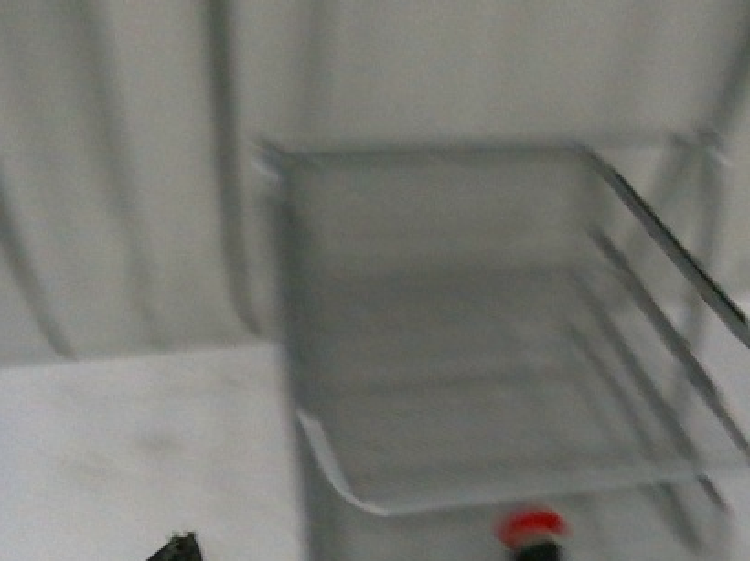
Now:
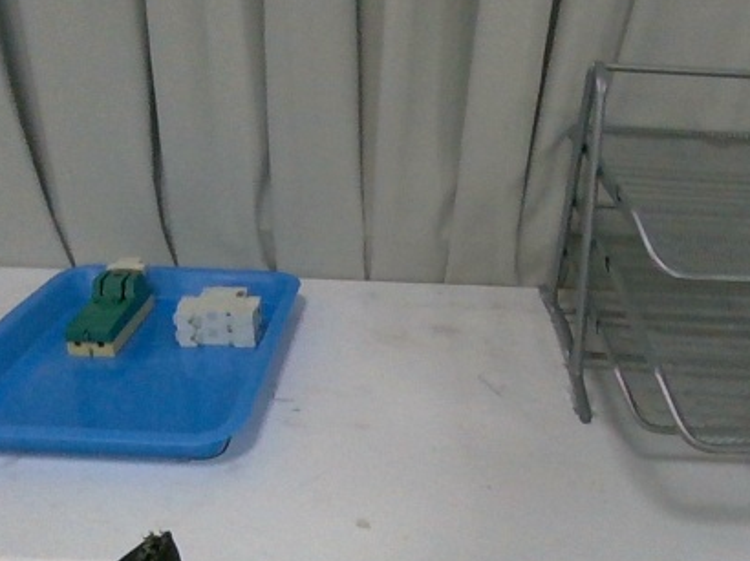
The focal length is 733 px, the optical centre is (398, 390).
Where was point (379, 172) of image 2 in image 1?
[32, 247]
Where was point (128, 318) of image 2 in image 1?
out of view
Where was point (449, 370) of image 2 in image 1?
[156, 525]
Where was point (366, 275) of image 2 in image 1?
[59, 353]
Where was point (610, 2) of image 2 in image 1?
[292, 10]
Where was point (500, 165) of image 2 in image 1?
[194, 223]
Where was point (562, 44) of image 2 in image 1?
[239, 68]
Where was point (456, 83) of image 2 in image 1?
[105, 125]
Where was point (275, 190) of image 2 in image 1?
out of view
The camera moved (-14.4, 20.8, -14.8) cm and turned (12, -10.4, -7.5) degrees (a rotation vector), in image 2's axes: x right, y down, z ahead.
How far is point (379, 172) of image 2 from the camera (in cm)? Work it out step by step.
Match in image 1: (32, 247)
Lens distortion: small
Corrected for the turn = (32, 247) rotated by (-12, 10.4, 7.5) degrees = (202, 373)
Shift in y = 373 - 172 = 201 px
Pixels from centre = 373 - 390 = -17 px
Depth = (focal length * move down - pixels from centre * move ahead) / shift = (733 * 20.8 - (-17) * (-14.8)) / 201 = (15246.4 - 251.6) / 201 = 14994.8 / 201 = 74.6 cm
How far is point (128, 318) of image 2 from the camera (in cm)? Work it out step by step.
Match in image 1: out of view, so can't triangulate
Depth by eye: about 70.3 cm
